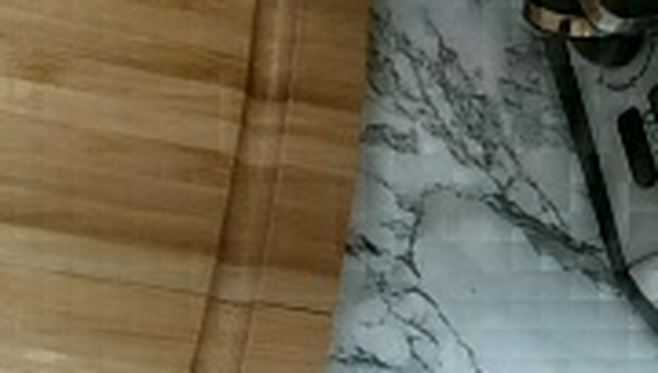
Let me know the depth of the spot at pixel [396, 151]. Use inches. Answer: 10.4 inches
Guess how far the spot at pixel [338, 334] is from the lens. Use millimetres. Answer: 250 millimetres
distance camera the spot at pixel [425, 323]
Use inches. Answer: 10.0 inches
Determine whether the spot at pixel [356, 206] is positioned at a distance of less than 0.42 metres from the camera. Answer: yep
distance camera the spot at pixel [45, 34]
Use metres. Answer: 0.236 metres
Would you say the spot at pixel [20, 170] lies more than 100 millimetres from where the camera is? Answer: yep
